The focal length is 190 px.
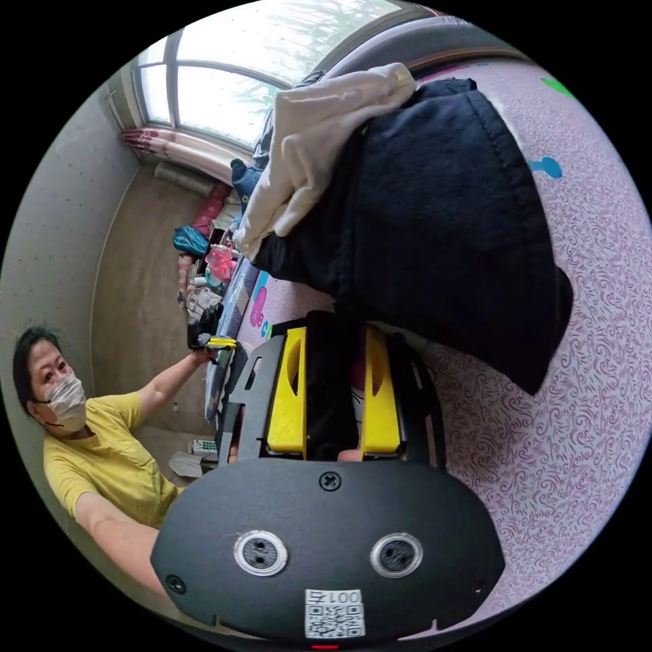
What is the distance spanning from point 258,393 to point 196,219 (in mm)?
2670

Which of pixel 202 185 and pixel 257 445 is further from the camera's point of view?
pixel 202 185

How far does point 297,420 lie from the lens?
0.222 feet

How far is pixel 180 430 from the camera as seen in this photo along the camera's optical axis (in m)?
2.57

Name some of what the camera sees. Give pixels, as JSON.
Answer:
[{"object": "striped curtain", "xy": [183, 146]}, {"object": "arched window", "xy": [223, 81]}]

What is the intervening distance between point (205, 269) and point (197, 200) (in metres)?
1.38

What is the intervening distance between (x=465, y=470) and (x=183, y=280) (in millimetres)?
2598

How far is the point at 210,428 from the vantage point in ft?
9.32

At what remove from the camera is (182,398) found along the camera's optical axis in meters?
2.50

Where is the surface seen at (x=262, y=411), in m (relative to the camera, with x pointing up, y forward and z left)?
(-0.031, 0.070, 0.025)

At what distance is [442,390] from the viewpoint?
12.0 cm

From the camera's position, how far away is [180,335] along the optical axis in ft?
7.50

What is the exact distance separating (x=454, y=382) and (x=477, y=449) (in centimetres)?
5.0

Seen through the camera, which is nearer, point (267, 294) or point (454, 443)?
point (454, 443)

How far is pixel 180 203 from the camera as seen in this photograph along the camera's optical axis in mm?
1756

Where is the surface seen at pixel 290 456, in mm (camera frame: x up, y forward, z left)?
(-43, 59, 13)

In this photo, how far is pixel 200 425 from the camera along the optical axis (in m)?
2.75

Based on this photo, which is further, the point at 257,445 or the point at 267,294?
the point at 267,294
